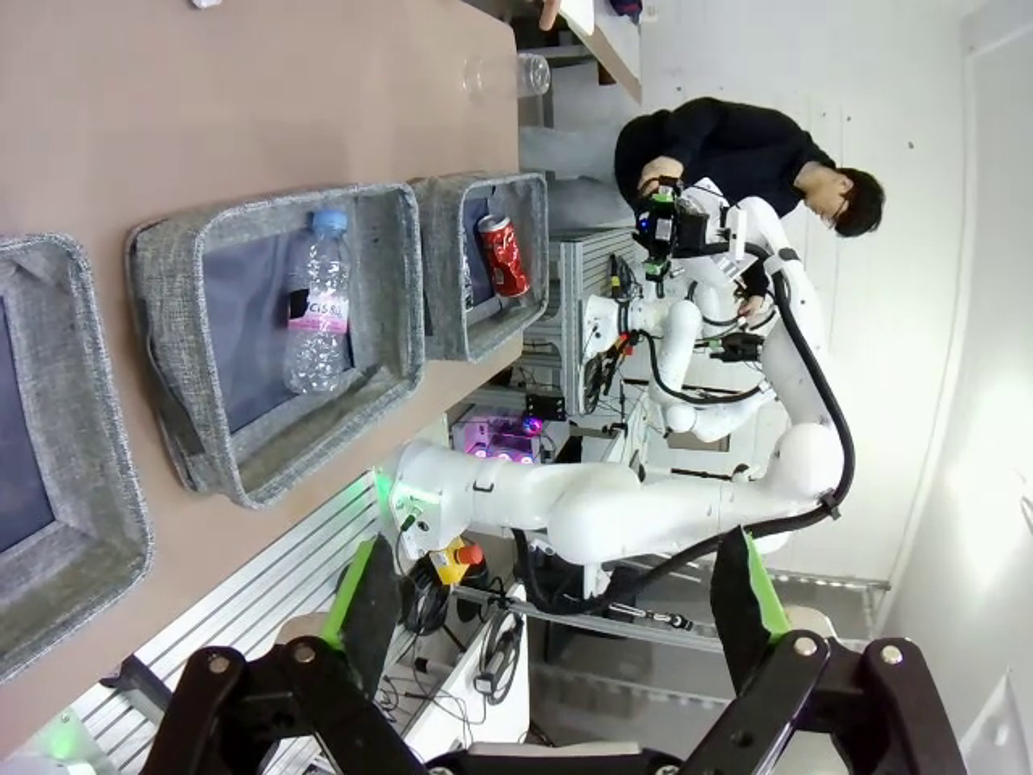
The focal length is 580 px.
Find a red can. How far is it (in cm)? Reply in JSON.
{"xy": [510, 281], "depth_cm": 88.9}
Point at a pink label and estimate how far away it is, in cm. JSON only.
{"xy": [325, 315], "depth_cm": 49.9}
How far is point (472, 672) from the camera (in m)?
1.094
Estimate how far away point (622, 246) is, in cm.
246.3
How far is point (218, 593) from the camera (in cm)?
62.8
